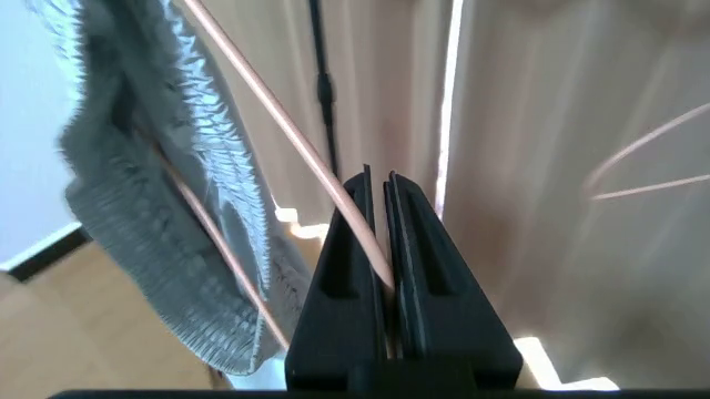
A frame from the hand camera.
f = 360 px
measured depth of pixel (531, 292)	90.5cm
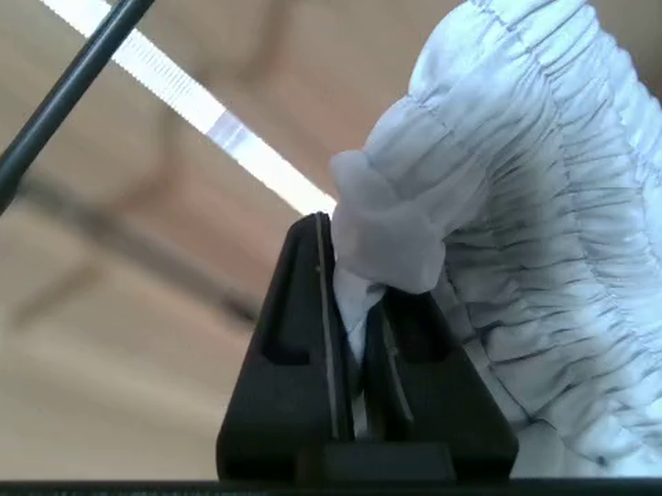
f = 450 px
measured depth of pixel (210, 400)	88.6cm
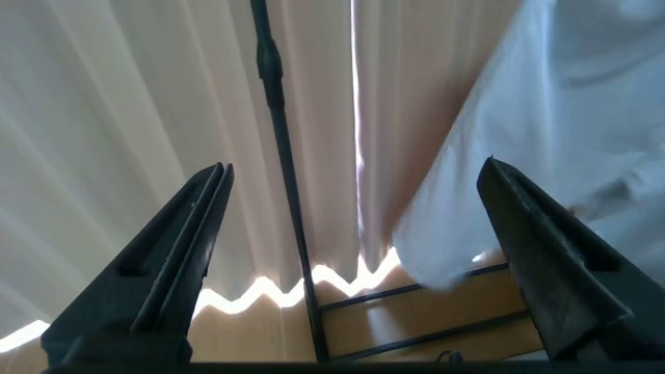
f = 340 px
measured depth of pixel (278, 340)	104.1cm
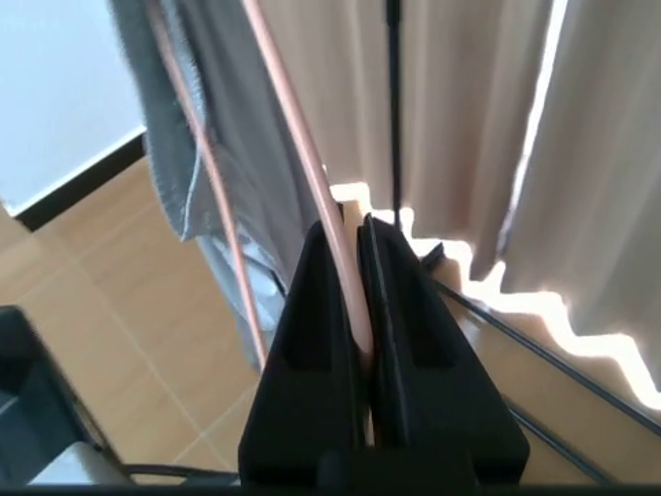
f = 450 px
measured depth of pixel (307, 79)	106.6cm
